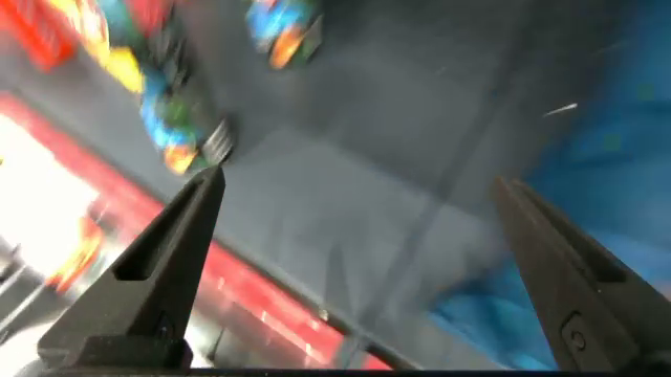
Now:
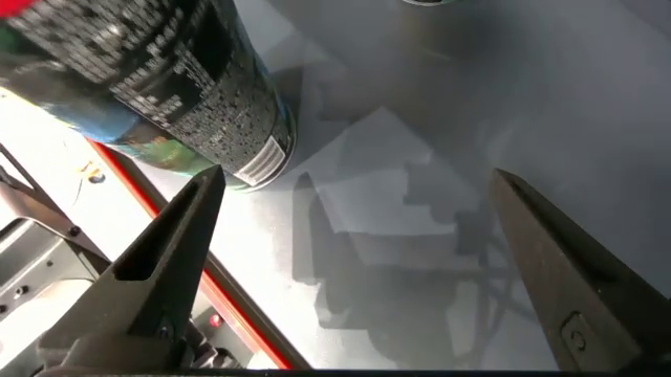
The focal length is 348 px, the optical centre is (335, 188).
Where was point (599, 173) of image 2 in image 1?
[403, 124]
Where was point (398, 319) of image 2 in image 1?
[298, 220]
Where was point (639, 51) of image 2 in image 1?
[411, 67]
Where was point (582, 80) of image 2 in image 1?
[385, 83]
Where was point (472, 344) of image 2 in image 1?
[346, 223]
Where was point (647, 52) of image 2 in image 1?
[415, 67]
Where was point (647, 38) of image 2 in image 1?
[413, 60]
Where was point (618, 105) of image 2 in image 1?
[406, 92]
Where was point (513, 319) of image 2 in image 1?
[368, 206]
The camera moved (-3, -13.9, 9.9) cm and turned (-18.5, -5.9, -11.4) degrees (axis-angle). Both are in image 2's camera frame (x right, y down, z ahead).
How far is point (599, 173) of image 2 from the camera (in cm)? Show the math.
Match in image 1: (403, 124)
Lens distortion: small
Without the rotation = (403, 124) rotated by (18.5, 5.9, 11.4) degrees = (477, 14)
Shift in y = 14 - 173 = -159 px
Pixels from centre = 14 - 188 = -174 px
Depth = (focal length × move down - pixels from centre × move ahead) / shift = (348 × (-13.9) - (-174) × 9.9) / (-159) = (-4837.2 - (-1722.6)) / (-159) = -3114.6 / (-159) = 19.6 cm
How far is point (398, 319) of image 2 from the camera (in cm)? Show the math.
Match in image 1: (298, 220)
Lens distortion: small
Without the rotation = (298, 220) rotated by (18.5, 5.9, 11.4) degrees = (339, 102)
Shift in y = 102 - 319 = -217 px
Pixels from centre = 102 - 188 = -86 px
Depth = (focal length × move down - pixels from centre × move ahead) / shift = (348 × (-13.9) - (-86) × 9.9) / (-217) = (-4837.2 - (-851.4)) / (-217) = -3985.8 / (-217) = 18.4 cm
